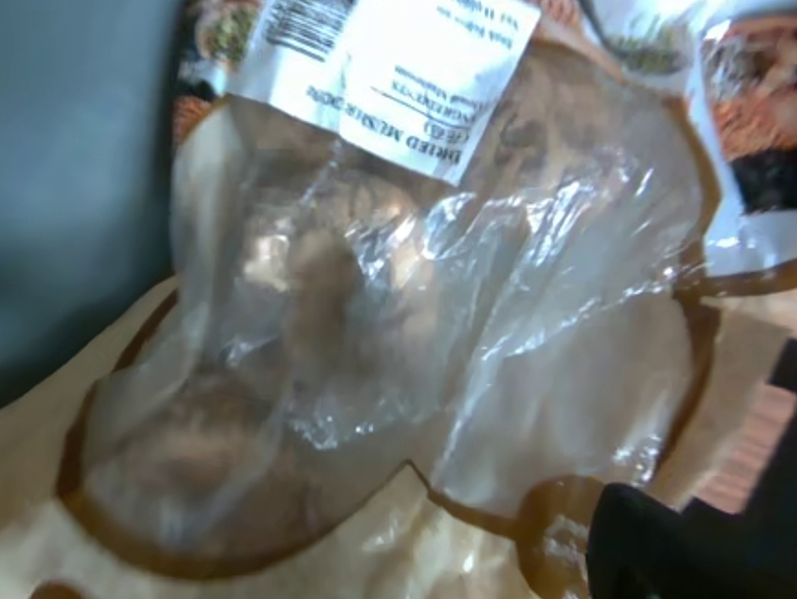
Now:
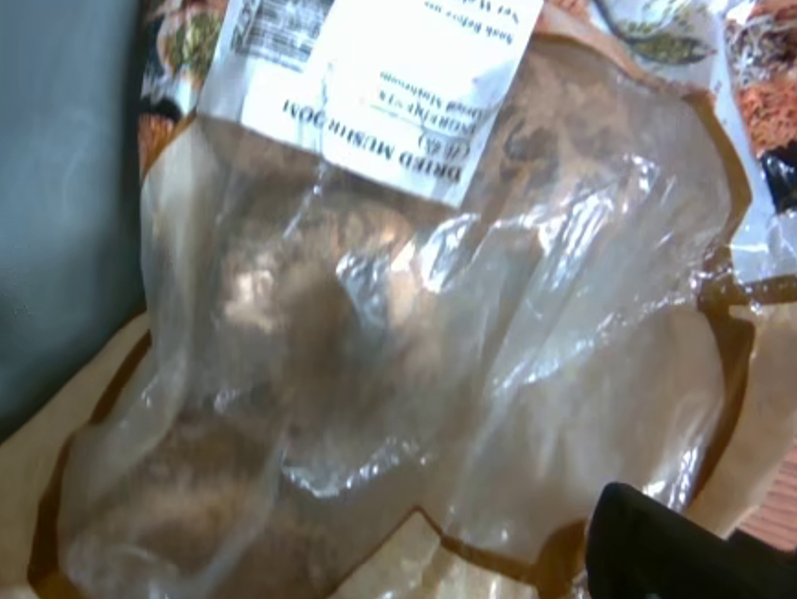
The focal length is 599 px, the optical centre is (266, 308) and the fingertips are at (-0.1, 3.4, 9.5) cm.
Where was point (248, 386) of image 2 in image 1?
[260, 342]
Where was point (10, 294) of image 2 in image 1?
[53, 251]
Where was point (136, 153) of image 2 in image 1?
[171, 128]
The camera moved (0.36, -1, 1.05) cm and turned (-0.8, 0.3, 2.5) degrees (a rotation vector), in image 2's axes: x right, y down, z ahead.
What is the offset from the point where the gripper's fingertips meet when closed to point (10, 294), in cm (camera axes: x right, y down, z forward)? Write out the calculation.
Same point in image 1: (53, 251)
Lens distortion: small
With the camera's turn undone = (53, 251) rotated by (0.8, -0.3, -2.5) degrees = (47, 252)
Shift in y = 252 - 294 = -42 px
Pixels from centre = 252 - 308 = -56 px
Depth = (focal length * move down - pixels from centre * move ahead) / shift = (599 * (-1) - (-56) * 1.05) / (-42) = (-599 - (-58.8)) / (-42) = -540.2 / (-42) = 12.9 cm
Right of the camera = (x - centre x) * depth / focal length = (10 - 266) * 12.9 / 599 = -5.5 cm
Down from the camera = (y - centre y) * depth / focal length = (294 - 308) * 12.9 / 599 = -0.3 cm
From the fingertips = (right, down, depth) - fingertips = (-5.5, -0.3, 12.9) - (-0.1, 3.4, 9.5) = (-5.4, -3.7, 3.4) cm
Would closing now pinch that exact spot? no
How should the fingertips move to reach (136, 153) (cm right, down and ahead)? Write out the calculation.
Same point in image 1: (171, 128)
Lens distortion: small
With the camera's turn undone = (171, 128) rotated by (0.8, -0.3, -2.5) degrees = (159, 123)
Shift in y = 123 - 153 = -30 px
Pixels from centre = 123 - 308 = -185 px
Depth = (focal length * move down - pixels from centre * move ahead) / shift = (599 * (-1) - (-185) * 1.05) / (-30) = (-599 - (-194.25)) / (-30) = -404.75 / (-30) = 13.5 cm
Right of the camera = (x - centre x) * depth / focal length = (136 - 266) * 13.5 / 599 = -2.9 cm
Down from the camera = (y - centre y) * depth / focal length = (153 - 308) * 13.5 / 599 = -3.5 cm
From the fingertips = (right, down, depth) - fingertips = (-2.9, -3.5, 13.5) - (-0.1, 3.4, 9.5) = (-2.8, -6.9, 4.0) cm
Would closing now pinch that exact spot? no
